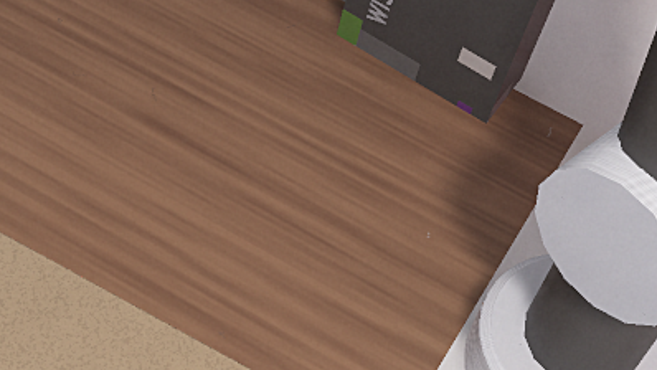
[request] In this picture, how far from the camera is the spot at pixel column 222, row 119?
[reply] 73.7 cm.
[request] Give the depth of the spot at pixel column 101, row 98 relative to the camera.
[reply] 73.3 cm.
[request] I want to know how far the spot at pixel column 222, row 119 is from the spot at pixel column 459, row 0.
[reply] 12.2 cm.
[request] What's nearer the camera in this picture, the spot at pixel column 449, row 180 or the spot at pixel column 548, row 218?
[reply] The spot at pixel column 548, row 218.
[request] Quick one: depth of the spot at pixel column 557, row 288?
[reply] 62.0 cm.
